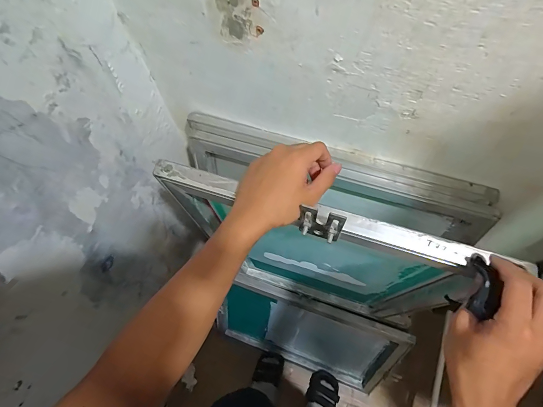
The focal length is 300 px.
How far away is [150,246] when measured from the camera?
2.653ft

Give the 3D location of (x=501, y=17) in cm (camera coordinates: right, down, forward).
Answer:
(26.1, -21.0, 33.8)

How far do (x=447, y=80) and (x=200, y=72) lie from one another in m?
0.456

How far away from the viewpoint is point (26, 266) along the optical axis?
0.489 m

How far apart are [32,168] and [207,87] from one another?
36.1cm

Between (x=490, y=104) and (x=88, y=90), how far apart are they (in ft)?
2.086

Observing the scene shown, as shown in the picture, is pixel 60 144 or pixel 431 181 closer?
pixel 60 144

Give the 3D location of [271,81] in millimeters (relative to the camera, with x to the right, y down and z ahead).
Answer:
(2, -220, 548)

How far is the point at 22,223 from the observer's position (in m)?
0.464

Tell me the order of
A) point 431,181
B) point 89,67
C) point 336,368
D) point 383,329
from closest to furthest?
point 89,67, point 431,181, point 383,329, point 336,368

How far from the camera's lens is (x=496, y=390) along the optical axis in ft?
0.861

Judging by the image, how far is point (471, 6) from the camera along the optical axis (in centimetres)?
34.1

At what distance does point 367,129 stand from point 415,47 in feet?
0.602

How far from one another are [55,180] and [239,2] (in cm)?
39.8

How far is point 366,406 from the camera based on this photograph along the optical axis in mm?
1190

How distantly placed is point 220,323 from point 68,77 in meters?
1.091

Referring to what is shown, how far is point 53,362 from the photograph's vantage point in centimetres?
58.0

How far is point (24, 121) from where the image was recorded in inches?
16.87

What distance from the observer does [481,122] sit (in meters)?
0.467

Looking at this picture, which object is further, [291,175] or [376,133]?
[376,133]

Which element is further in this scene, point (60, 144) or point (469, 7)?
point (60, 144)

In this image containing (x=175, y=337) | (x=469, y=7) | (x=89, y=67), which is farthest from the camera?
(x=89, y=67)

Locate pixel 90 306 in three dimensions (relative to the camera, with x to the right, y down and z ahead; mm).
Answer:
(-374, 214, 635)
